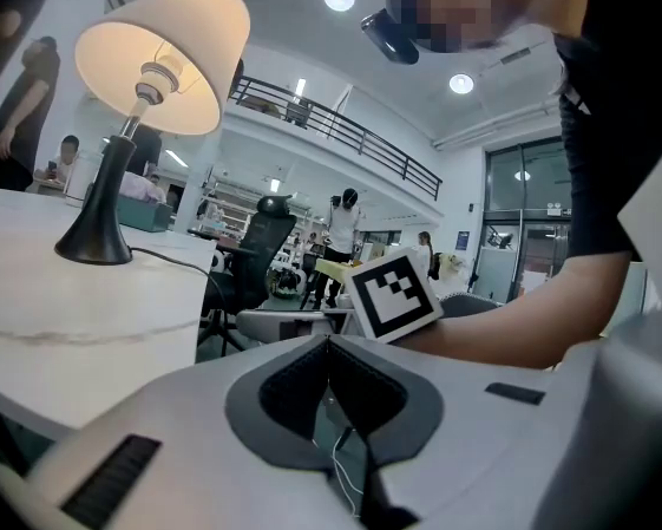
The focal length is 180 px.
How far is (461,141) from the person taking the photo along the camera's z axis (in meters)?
3.40

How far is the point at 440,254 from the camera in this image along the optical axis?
12.394ft

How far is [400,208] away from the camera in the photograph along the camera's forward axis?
13.290ft

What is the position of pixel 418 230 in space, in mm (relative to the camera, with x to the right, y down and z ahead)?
(2530, -961, 4813)

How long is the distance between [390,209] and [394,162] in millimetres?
1231

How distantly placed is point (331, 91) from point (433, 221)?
177.29 inches

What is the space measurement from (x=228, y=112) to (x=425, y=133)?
190.95 inches

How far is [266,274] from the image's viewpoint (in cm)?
109.4

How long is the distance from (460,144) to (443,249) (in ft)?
9.52

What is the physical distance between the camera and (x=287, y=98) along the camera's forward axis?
2663 millimetres

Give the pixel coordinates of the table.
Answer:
(56,314)

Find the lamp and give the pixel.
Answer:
(159, 60)

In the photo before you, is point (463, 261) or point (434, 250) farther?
point (434, 250)

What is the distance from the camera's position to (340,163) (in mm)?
2975

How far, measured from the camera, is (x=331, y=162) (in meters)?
2.91

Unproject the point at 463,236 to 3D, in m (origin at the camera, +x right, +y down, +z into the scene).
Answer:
(3.062, -0.605, 3.572)

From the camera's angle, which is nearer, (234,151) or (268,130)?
(268,130)

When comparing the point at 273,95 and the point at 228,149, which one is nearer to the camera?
the point at 273,95

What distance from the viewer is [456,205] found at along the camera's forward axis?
3.81 m
